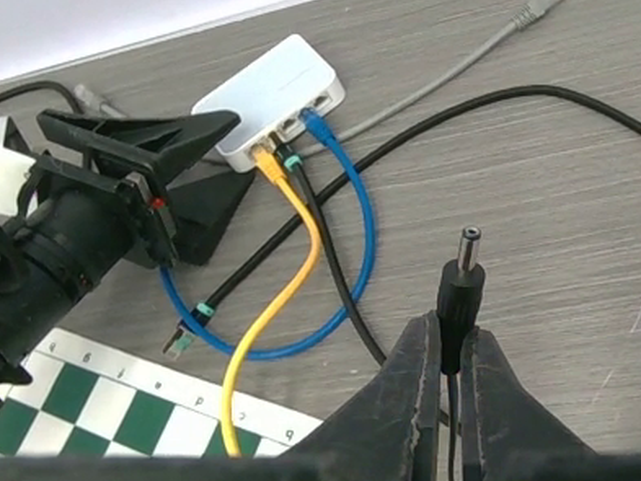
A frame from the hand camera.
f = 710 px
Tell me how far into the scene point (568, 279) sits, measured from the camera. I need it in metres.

It's 0.405m away.

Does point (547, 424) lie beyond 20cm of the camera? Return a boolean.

False

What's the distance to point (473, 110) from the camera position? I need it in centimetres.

Around 49.2cm.

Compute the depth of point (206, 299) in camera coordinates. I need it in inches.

Looks like 20.8in.

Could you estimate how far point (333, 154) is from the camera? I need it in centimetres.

53.3cm, roughly.

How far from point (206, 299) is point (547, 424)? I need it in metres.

roughly 0.455m

